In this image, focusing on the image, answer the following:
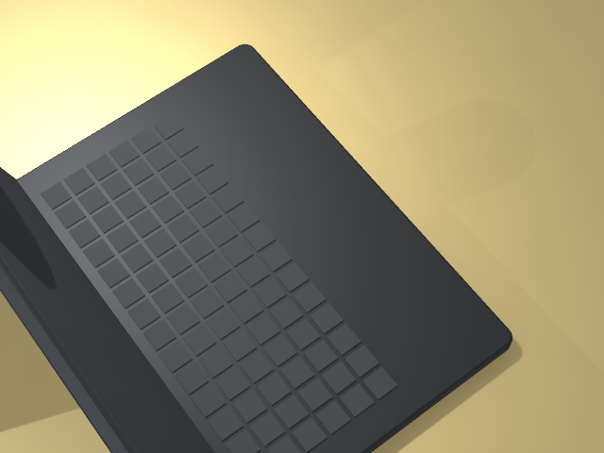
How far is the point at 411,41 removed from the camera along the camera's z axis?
0.866 m

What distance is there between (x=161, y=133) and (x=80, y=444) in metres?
0.231

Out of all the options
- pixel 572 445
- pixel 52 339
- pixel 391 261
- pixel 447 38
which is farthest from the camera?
pixel 447 38

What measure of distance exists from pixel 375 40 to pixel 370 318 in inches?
9.41

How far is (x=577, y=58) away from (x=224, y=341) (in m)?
0.351

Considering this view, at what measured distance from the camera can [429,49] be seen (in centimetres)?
86.2

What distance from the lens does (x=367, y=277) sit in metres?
0.758

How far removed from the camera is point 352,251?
768 millimetres

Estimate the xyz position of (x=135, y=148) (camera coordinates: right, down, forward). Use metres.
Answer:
(-0.120, -0.056, 0.810)

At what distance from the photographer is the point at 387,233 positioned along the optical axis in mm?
774

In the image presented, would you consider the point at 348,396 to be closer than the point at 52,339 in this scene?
No

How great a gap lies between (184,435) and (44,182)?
239 millimetres

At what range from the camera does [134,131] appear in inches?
32.15

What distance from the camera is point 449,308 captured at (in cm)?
74.7

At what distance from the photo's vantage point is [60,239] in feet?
2.547

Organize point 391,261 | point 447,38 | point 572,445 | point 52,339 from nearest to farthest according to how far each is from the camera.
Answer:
point 52,339 → point 572,445 → point 391,261 → point 447,38

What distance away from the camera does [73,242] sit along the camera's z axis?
30.51 inches

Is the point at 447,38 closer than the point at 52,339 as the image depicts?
No

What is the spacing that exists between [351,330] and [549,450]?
147 millimetres

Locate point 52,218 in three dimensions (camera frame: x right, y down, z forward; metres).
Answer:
(-0.175, -0.006, 0.784)

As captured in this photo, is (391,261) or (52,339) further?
(391,261)

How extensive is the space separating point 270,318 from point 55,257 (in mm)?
146

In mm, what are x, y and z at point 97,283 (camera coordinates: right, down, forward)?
(-138, 39, 760)
